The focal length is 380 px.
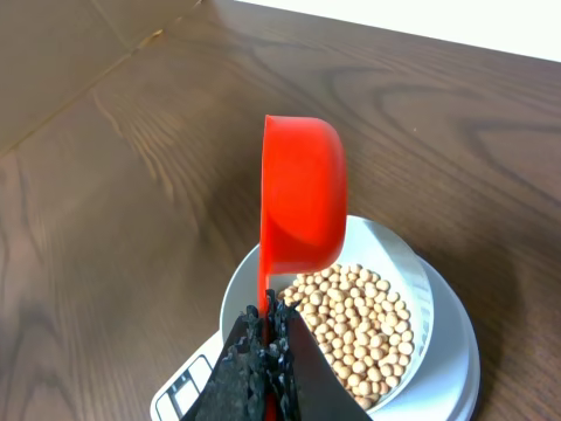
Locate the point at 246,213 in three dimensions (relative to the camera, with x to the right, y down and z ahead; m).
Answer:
(-0.037, 0.003, 0.395)

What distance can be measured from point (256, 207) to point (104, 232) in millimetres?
214

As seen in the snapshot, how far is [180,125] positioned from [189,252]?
0.241 meters

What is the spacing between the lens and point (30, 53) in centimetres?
71.5

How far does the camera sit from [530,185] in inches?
11.80

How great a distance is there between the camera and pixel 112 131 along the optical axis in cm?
62.9

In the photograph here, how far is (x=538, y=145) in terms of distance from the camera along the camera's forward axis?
0.317m

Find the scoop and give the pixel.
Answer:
(302,192)

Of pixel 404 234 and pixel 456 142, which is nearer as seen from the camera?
pixel 404 234

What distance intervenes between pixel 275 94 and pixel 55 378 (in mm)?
414

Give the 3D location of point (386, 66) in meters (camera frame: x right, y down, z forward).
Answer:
(0.124, -0.171, 0.455)

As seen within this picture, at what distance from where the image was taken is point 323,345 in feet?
0.752

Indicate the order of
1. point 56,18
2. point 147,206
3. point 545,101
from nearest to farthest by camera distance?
point 545,101, point 147,206, point 56,18

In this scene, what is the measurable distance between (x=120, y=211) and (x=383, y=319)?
375mm

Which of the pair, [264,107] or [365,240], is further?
[264,107]

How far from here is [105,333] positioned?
0.368m

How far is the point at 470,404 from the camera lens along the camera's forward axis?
0.213 m

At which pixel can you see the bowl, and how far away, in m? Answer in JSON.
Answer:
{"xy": [401, 253], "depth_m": 0.217}

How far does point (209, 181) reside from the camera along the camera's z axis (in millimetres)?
449
